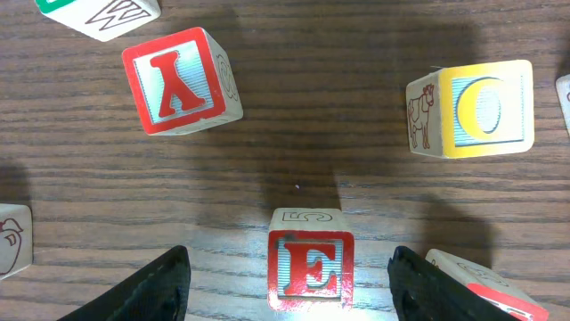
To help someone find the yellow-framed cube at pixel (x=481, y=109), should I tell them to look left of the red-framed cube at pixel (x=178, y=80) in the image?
No.
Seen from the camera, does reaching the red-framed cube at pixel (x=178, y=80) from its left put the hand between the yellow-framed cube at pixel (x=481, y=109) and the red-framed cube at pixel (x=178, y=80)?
No.
